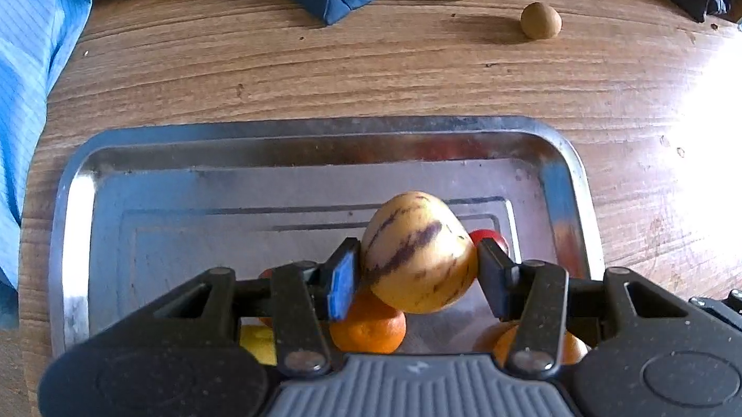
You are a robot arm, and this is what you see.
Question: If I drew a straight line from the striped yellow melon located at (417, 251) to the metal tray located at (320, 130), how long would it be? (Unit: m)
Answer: Roughly 0.094 m in a straight line.

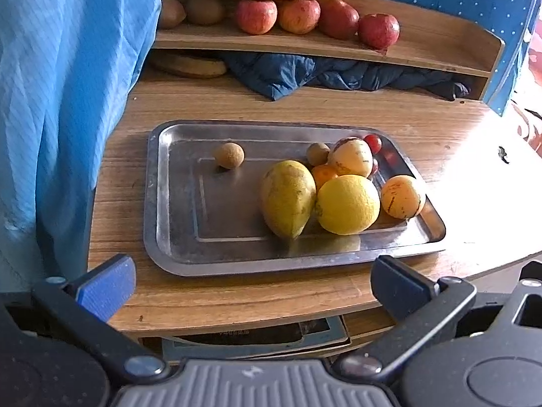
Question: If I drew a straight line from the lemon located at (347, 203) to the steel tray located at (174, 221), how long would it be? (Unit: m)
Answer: Roughly 0.153 m in a straight line.

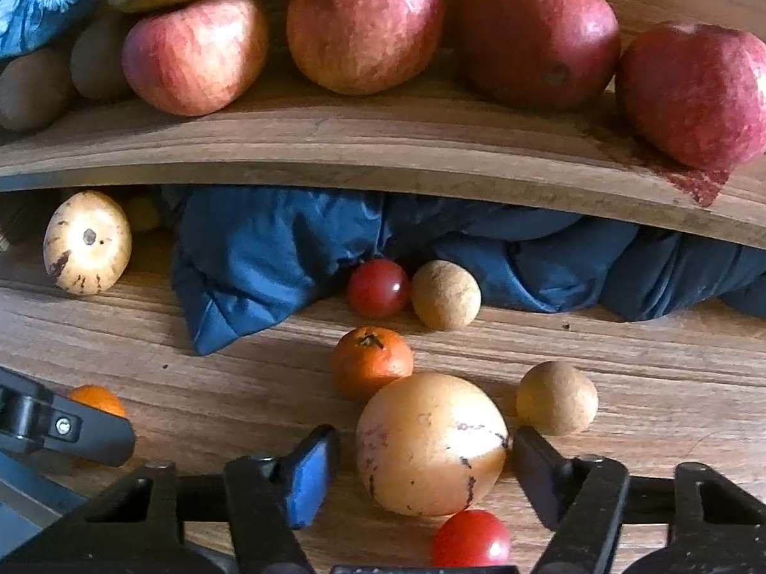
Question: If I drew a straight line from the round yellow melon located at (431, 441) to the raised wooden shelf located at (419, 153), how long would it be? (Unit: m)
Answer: Roughly 0.097 m in a straight line.

